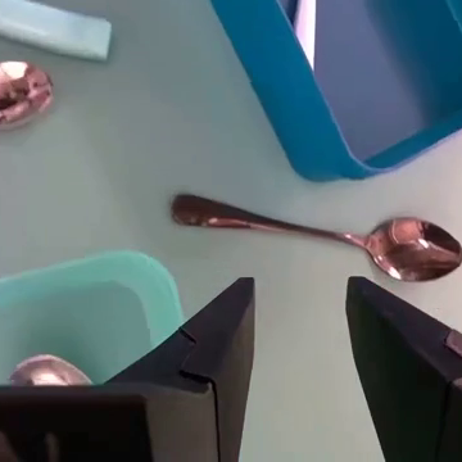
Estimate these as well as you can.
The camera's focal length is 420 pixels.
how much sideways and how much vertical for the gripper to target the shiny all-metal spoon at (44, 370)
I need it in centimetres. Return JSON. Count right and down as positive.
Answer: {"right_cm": -10.9, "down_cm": 6.4}
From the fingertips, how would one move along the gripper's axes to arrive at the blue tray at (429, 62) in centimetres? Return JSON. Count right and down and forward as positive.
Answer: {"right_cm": 9.6, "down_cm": -6.3, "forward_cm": 21.0}
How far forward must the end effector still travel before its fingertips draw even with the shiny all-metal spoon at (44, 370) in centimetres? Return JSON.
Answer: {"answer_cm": 5.1}
